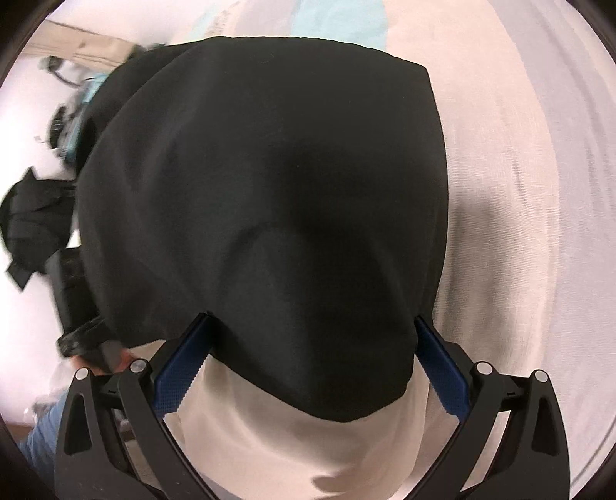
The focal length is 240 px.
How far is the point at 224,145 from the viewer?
0.317 feet

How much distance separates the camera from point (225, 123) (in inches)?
3.76

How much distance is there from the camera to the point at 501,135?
13.2 centimetres

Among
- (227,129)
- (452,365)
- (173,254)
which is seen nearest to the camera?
(452,365)

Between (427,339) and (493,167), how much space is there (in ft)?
0.462

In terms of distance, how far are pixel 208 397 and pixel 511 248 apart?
0.733ft

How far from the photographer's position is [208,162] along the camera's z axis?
0.330 feet

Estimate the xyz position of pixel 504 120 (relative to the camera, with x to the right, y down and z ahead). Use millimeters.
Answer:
(153, -108, 129)

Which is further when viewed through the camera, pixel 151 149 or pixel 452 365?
pixel 151 149

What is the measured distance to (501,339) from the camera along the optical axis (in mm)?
126

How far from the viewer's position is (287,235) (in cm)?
9.0

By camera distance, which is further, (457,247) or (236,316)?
(457,247)

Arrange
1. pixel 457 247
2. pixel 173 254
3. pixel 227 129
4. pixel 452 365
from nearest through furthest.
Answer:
1. pixel 452 365
2. pixel 227 129
3. pixel 173 254
4. pixel 457 247

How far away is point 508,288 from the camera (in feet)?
0.425

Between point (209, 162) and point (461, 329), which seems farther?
point (461, 329)

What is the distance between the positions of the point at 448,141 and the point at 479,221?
0.220 feet

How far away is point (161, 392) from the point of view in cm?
5.8

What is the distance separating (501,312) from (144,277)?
0.253 metres

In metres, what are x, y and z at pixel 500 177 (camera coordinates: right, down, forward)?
(0.138, -0.057, 0.135)

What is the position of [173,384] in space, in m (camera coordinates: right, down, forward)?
(-0.054, 0.050, 0.067)

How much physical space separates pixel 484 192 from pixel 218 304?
19.0cm

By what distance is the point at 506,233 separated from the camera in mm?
133
